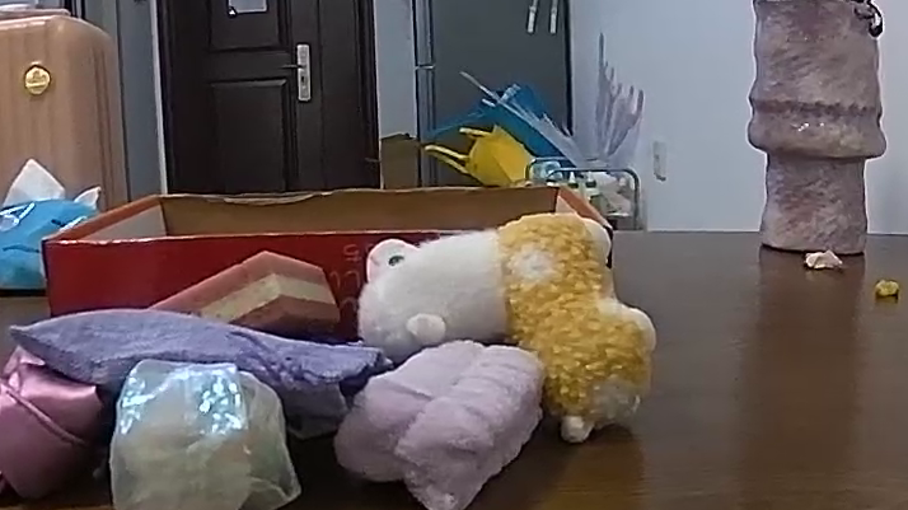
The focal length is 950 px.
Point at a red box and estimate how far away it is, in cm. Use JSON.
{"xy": [149, 248], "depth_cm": 53.4}
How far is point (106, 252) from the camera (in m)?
0.54
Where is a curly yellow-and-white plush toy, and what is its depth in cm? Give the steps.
Position in the image: (530, 282)
Endpoints: (389, 241), (652, 363)
Size in the image = sqrt((652 - 389)^2 + (363 - 241)^2) = 290 px
Physical size: about 13.2 cm
Distance = focal length * physical size / size in the image = 950 * 13.2 / 290 = 43.2 cm
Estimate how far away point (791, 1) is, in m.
0.74
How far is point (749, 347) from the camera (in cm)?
51.4
